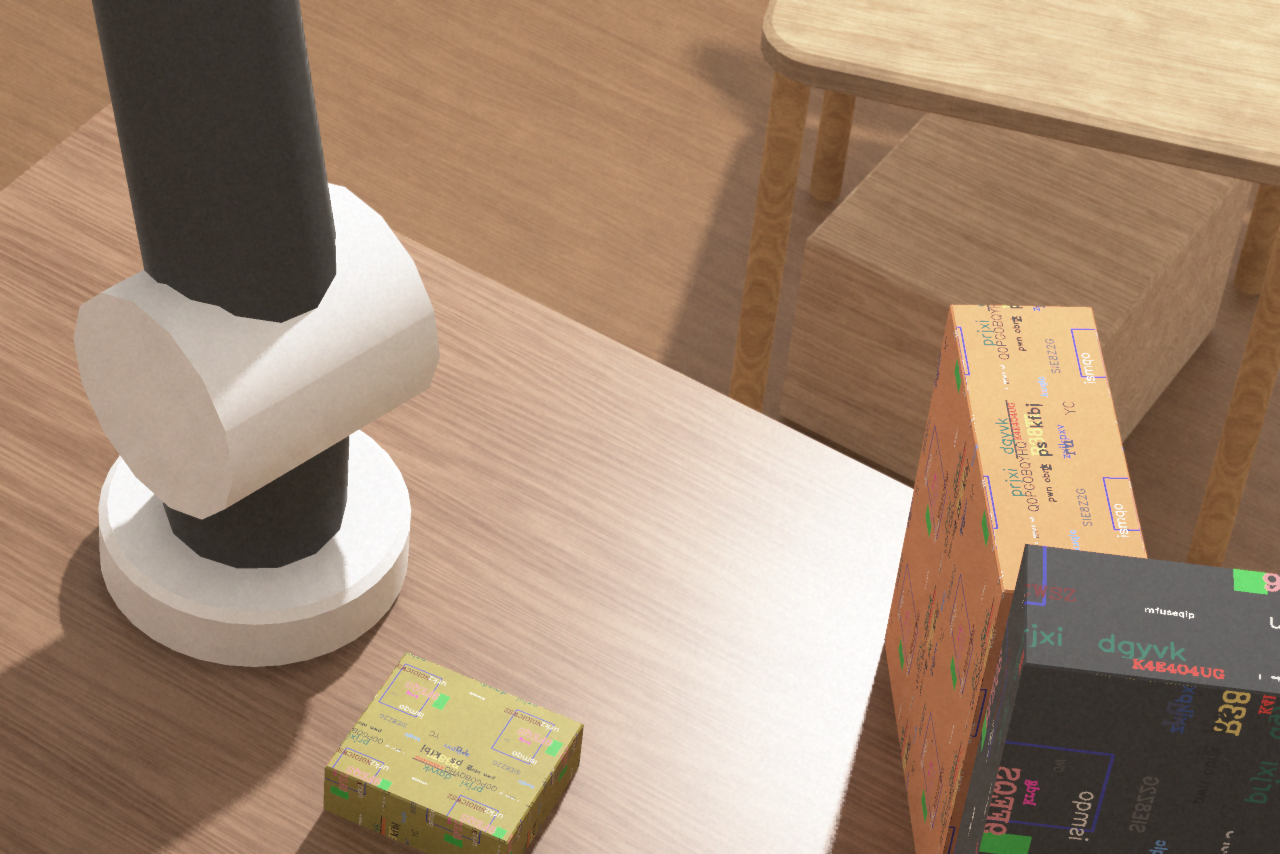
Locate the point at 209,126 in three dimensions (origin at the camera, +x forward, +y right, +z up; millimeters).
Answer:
(1398, -167, 117)

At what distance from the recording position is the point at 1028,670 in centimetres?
117.0

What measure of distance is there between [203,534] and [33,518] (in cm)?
10.7

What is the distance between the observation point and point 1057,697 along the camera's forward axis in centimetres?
117.8

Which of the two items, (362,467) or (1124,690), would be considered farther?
(362,467)

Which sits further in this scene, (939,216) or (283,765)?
(939,216)

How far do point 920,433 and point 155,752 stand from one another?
1.45 m

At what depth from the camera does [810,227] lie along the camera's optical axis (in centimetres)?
314.3

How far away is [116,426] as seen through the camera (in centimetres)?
150.5

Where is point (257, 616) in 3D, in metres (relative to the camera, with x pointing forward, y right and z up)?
(1.524, -0.162, -0.080)

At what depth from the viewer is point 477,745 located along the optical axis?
1.49 metres

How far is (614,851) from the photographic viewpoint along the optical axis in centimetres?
149.3

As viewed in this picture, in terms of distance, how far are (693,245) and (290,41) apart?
171.8 centimetres

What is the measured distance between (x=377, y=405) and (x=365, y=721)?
132 mm

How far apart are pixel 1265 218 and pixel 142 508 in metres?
1.70

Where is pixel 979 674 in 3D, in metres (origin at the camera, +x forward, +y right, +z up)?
(1.377, 0.130, -0.095)

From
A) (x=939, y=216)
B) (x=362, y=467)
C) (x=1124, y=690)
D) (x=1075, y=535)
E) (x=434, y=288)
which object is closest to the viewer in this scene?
(x=1124, y=690)

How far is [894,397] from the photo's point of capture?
9.450 ft

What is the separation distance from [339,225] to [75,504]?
0.21 metres

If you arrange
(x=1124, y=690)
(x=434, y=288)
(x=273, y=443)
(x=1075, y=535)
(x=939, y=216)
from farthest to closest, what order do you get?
(x=939, y=216) → (x=434, y=288) → (x=273, y=443) → (x=1075, y=535) → (x=1124, y=690)

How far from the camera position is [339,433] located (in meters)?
1.49

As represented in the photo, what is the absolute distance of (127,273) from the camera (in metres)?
1.72

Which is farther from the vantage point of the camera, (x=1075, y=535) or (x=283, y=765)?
(x=283, y=765)
